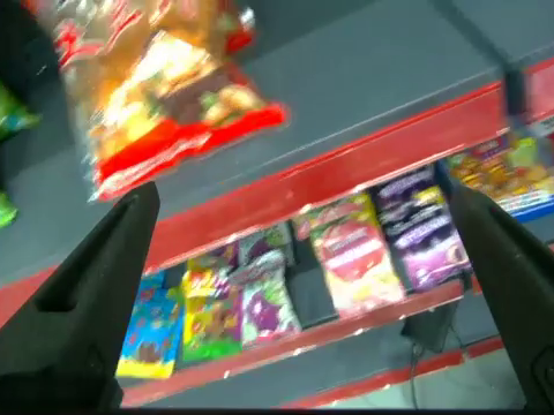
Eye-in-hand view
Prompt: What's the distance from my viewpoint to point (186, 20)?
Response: approximately 29 cm

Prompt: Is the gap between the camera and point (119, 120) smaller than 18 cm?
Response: no

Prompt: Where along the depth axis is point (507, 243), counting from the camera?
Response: approximately 9 cm

